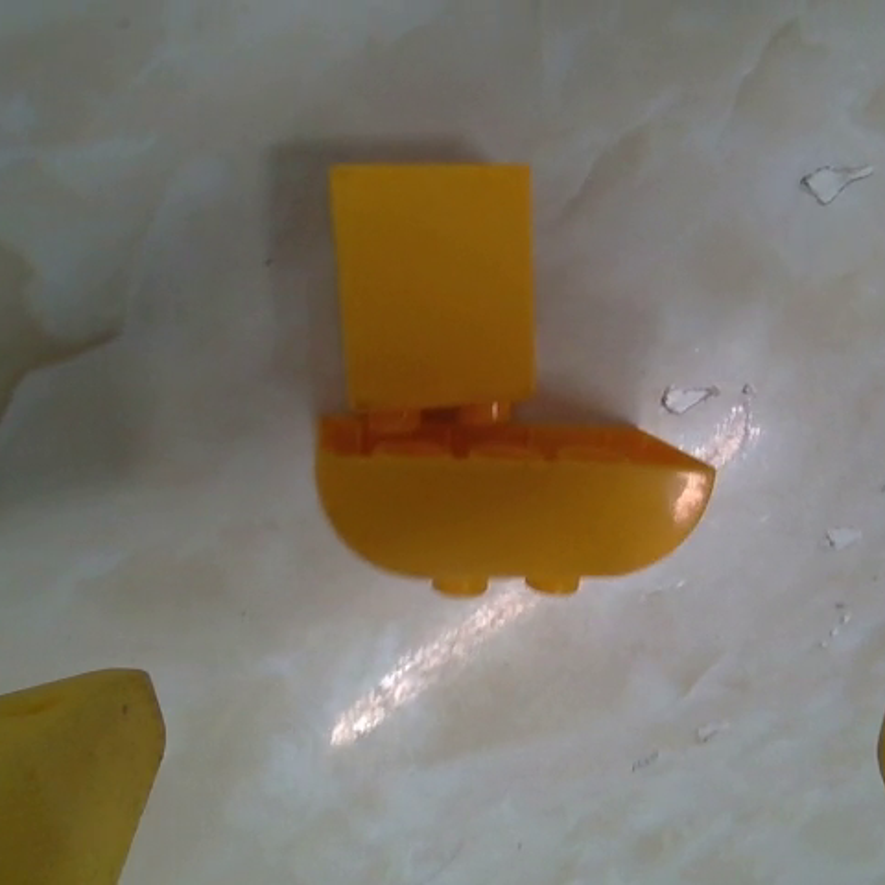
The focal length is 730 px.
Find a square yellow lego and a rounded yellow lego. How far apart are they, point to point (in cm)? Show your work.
Square yellow lego: at (434, 286), depth ≈ 11.6 cm
Rounded yellow lego: at (511, 502), depth ≈ 11.1 cm
Offset across the image ≈ 3.6 cm
Depth offset = 11.6 - 11.1 = 0.5 cm
Total distance = √(offset across the image² + depth offset²) = √(3.6² + 0.5²) = 3.6 cm
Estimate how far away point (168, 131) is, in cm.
11.5
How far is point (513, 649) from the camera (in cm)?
15.3
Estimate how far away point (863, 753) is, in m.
0.186
